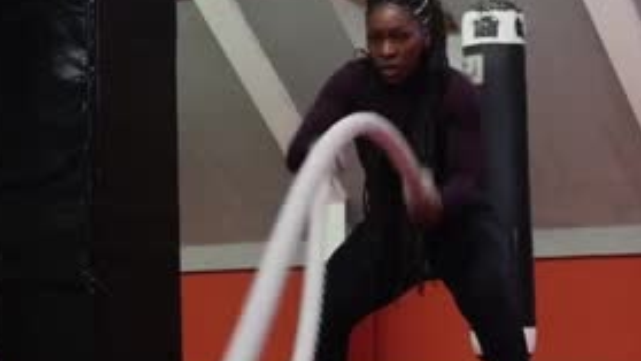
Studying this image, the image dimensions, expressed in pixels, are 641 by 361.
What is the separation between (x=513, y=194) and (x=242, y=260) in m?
5.07

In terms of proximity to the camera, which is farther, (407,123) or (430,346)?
(430,346)

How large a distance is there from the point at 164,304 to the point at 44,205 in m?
0.61

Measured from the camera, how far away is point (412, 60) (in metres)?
4.03

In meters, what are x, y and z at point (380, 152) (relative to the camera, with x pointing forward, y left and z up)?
(4.12, -0.14, 0.06)

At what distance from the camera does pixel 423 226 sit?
160 inches

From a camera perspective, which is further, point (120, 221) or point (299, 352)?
point (120, 221)

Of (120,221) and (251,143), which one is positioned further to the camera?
(251,143)

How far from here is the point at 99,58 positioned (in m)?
6.90

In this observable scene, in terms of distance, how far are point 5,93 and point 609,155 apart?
5.04 metres

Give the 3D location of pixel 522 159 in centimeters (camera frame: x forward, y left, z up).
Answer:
(814, -92, 9)

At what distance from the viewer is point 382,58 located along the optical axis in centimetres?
401

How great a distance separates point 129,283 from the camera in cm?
693

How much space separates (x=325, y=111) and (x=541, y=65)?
6.88m

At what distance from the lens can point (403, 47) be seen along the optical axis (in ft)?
13.1

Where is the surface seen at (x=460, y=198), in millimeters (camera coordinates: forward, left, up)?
(4032, -316, -42)

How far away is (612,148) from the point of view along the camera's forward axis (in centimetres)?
1109

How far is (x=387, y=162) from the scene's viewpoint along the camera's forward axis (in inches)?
163

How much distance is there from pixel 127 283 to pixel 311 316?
3.76 metres

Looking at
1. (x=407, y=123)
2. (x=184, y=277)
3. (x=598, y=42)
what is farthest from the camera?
(x=184, y=277)

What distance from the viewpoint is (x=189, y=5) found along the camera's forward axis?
1176cm

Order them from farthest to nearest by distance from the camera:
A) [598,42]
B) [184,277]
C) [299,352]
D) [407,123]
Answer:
[184,277], [598,42], [407,123], [299,352]

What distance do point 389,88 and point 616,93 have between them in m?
6.83
